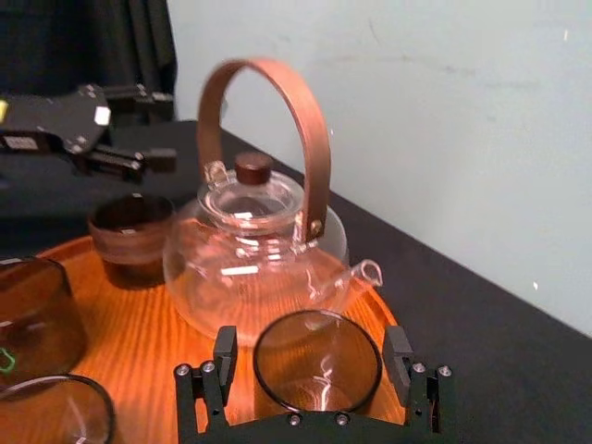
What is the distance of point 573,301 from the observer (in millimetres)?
305

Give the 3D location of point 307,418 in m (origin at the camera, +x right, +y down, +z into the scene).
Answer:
(0.003, 0.064, 0.121)

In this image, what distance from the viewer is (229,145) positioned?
68.1cm

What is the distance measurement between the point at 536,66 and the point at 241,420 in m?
0.335

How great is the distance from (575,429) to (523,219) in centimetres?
16.7

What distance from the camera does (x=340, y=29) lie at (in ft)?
1.436

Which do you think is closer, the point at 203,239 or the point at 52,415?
the point at 52,415

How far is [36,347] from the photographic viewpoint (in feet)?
0.708

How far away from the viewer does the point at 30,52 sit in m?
0.752

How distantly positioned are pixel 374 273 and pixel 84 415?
171mm

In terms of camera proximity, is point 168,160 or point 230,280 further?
point 168,160

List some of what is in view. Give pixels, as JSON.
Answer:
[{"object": "glass", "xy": [316, 363]}]

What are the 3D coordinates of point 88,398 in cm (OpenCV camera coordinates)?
(-10.0, 8.2, 17.3)

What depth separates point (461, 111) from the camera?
34.2cm

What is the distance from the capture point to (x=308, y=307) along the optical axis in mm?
244

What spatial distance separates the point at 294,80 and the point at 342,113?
0.278 m

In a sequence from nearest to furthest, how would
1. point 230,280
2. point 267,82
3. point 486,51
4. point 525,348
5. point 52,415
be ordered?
point 52,415
point 230,280
point 525,348
point 486,51
point 267,82

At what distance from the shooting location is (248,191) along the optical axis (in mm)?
258
